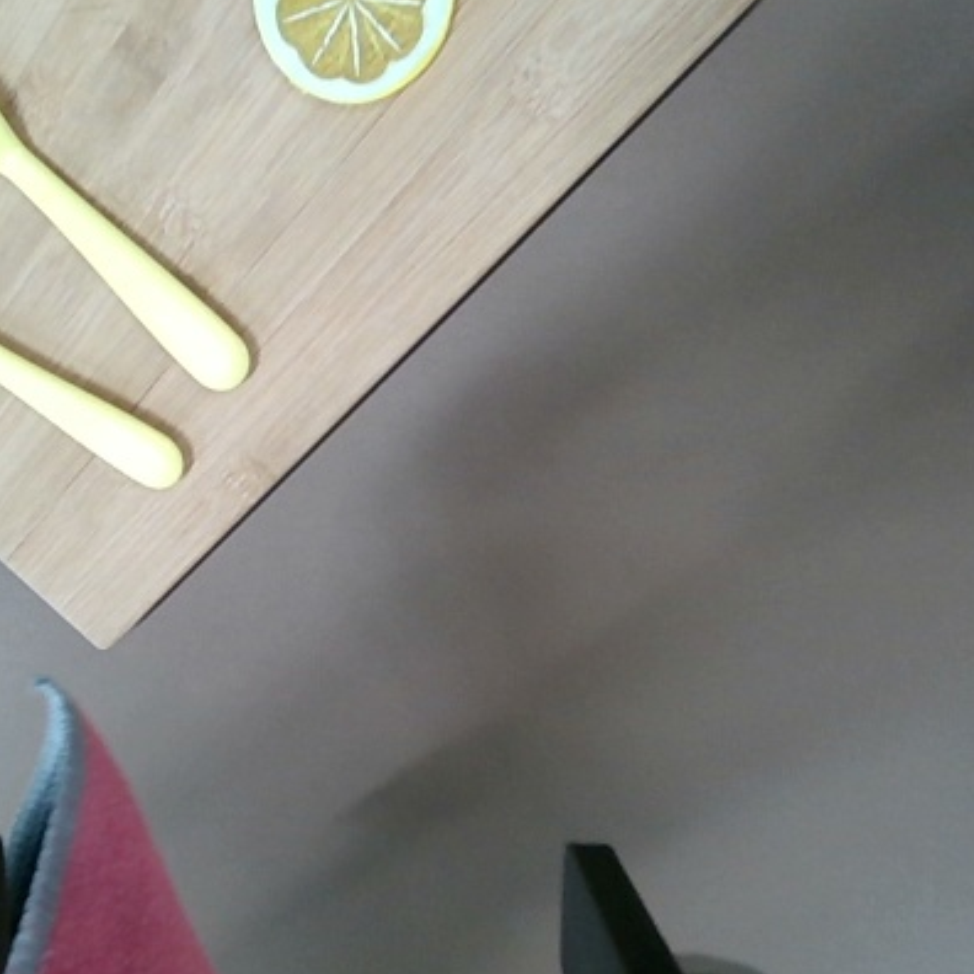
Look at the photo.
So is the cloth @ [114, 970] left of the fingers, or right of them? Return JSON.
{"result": "left"}
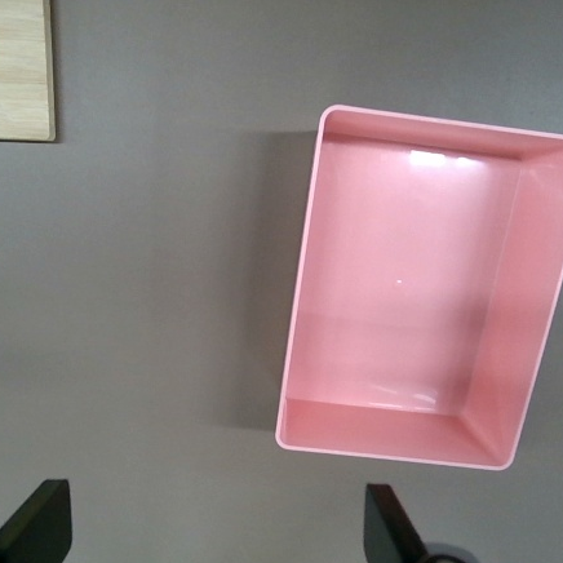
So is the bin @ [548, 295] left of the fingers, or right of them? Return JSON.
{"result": "right"}
